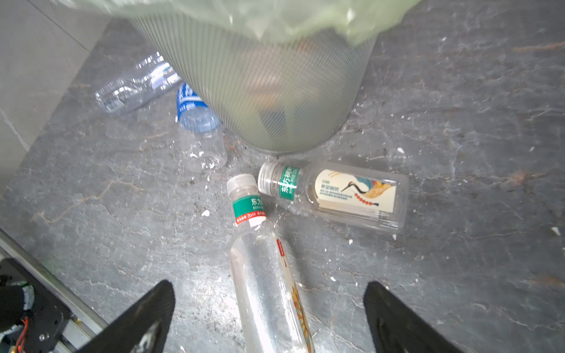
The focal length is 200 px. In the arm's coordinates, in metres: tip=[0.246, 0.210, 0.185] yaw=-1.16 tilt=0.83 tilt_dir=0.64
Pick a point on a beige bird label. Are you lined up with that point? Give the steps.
Beige bird label: pixel (355, 193)
Spot straight below the gripper: (299, 264)
Gap right in the picture ~ 0.066 m
Gap up in the picture ~ 0.068 m
Picture right, in the arm's axes = (cos(yaw), sin(yaw)) = (cos(-1.16), sin(-1.16)) = (0.399, -0.917)
Picture up, in the arm's axes = (-sin(yaw), cos(yaw)) = (0.917, 0.399)
Move = gap right * picture right + gap up * picture up = 0.066 * (0.399, -0.917) + 0.068 * (0.917, 0.399) = (0.089, -0.033) m
Target = tip + move = (0.246, 0.210) + (0.089, -0.033) = (0.335, 0.177) m
Length of the move = sqrt(0.089**2 + (-0.033)**2) = 0.095 m
Lined up (within 0.02 m)? 0.095 >= 0.02, so no
